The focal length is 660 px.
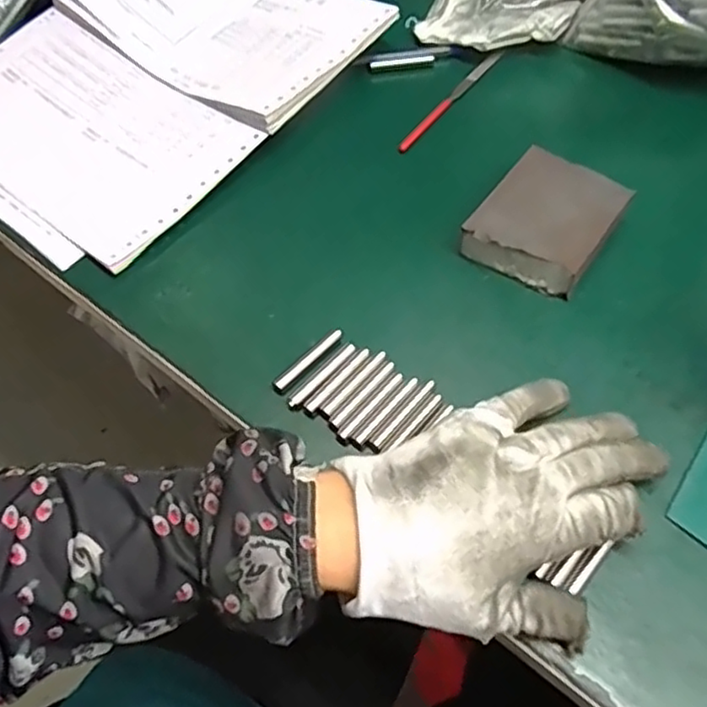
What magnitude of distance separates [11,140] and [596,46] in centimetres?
43.6

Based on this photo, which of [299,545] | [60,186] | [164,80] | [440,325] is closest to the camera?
[299,545]

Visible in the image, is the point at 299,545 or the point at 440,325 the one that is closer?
the point at 299,545

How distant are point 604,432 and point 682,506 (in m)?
0.052

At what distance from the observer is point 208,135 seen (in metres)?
0.461

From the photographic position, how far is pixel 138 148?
47.3 centimetres

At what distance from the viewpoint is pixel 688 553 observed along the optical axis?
0.309 metres

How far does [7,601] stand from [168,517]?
69 mm

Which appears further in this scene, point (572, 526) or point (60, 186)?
point (60, 186)

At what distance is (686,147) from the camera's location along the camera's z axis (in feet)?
1.774

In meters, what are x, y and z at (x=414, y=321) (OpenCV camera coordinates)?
(0.035, -0.018, 0.380)

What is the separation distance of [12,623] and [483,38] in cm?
46.7

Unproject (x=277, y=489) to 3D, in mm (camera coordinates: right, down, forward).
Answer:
(-32, 57, 278)

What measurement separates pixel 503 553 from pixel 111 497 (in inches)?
6.54

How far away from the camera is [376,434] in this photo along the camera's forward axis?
1.116 feet

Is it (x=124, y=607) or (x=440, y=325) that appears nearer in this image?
(x=124, y=607)

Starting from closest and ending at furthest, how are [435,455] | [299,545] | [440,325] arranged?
[299,545] < [435,455] < [440,325]

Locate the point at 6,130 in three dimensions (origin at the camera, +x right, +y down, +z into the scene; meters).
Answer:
(-0.255, -0.164, 0.488)

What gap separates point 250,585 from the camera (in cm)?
26.3

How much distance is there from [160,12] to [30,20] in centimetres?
11.2

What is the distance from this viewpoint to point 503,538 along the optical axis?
0.273 meters

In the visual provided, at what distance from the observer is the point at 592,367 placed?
36.2cm

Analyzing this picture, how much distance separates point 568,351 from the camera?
36.6 centimetres
